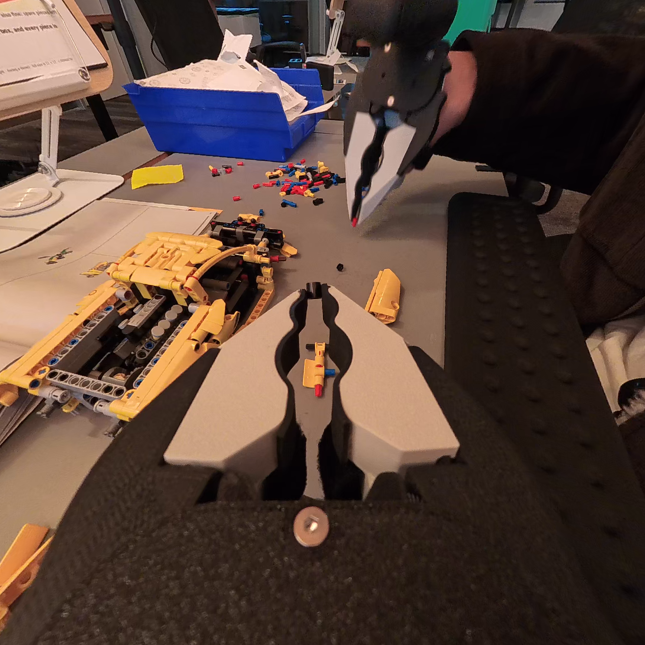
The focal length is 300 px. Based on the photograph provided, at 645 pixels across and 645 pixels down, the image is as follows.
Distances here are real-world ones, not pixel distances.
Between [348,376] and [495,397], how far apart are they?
0.506 feet

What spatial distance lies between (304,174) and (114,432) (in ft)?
1.406

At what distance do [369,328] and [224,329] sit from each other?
0.136 metres

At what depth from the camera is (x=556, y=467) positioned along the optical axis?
0.545 feet

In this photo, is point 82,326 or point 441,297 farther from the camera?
point 441,297

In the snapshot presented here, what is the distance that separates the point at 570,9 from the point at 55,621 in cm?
164.4

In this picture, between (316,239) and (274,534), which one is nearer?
(274,534)

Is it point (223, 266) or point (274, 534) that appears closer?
point (274, 534)

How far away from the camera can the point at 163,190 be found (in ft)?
1.480

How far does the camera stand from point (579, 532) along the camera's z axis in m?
0.147

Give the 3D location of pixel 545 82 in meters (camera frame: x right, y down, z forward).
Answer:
(0.212, -0.229, 0.285)

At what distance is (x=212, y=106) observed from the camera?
47.3cm

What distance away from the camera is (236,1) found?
4677 mm

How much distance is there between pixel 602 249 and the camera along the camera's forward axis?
24.8 cm

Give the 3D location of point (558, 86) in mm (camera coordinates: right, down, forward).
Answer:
(222, -223, 282)

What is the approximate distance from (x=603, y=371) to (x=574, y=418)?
97 millimetres

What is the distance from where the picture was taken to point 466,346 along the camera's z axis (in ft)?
0.736

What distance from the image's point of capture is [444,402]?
0.256ft

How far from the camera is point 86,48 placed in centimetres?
37.6

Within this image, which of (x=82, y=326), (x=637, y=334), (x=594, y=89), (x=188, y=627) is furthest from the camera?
(x=594, y=89)

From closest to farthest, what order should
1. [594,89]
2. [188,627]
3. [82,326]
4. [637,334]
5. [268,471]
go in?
[188,627]
[268,471]
[82,326]
[637,334]
[594,89]

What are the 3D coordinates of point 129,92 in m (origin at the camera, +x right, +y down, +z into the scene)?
(-0.324, -0.384, 0.489)

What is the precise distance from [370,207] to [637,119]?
0.249m
